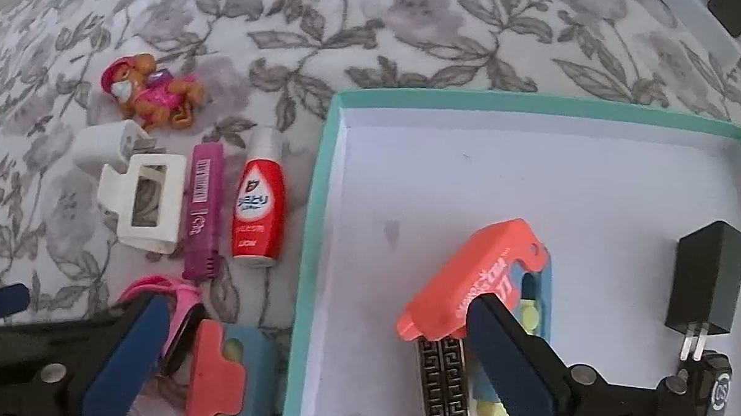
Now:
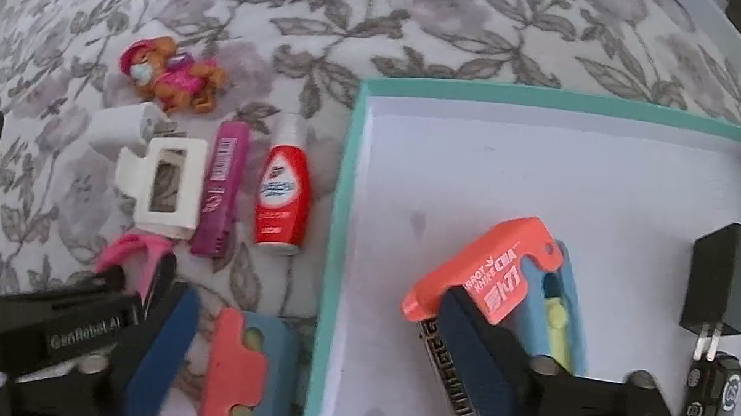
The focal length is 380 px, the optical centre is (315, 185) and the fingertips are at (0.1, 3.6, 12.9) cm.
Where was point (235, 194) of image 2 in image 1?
[214, 208]
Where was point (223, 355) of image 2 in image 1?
[204, 366]
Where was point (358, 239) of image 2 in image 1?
[333, 249]
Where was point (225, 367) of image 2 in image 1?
[207, 377]
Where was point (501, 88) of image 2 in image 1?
[475, 95]
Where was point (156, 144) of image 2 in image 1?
[136, 161]
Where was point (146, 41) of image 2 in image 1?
[127, 58]
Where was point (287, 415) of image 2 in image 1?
out of view
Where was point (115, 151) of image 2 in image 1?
[98, 168]
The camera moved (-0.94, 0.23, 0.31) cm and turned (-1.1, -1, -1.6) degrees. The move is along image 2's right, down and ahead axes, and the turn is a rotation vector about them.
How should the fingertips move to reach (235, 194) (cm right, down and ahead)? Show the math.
Same point in image 1: (214, 208)
Lens distortion: too large to triangulate
Depth by eye ~ 20.5 cm
Right of the camera = (x - centre x) * depth / focal length = (235 - 315) * 20.5 / 380 = -4.3 cm
Down from the camera = (y - centre y) * depth / focal length = (194 - 185) * 20.5 / 380 = 0.5 cm
Offset = (right, down, depth) - fingertips = (-4.3, 0.5, 20.5) - (0.1, 3.6, 12.9) = (-4.4, -3.1, 7.6) cm
Is that point where the fingertips would close? no
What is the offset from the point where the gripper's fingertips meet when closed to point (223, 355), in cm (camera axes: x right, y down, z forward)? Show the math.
Same point in image 1: (204, 366)
Lens distortion: too large to triangulate
Depth by eye ~ 15.7 cm
Right of the camera ~ -4.2 cm
Down from the camera ~ 7.8 cm
Offset = (right, down, depth) - fingertips = (-4.2, 7.8, 15.7) - (0.1, 3.6, 12.9) = (-4.3, 4.2, 2.8) cm
Is that point where the fingertips would close? no
